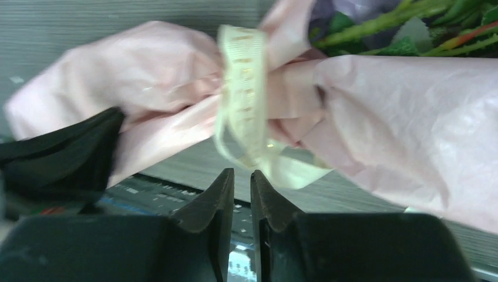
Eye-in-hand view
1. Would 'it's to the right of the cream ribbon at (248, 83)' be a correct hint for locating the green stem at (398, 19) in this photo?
yes
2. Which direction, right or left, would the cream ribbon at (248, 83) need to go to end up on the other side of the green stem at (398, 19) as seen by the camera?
right
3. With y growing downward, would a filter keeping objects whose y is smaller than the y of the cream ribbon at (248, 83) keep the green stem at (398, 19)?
yes
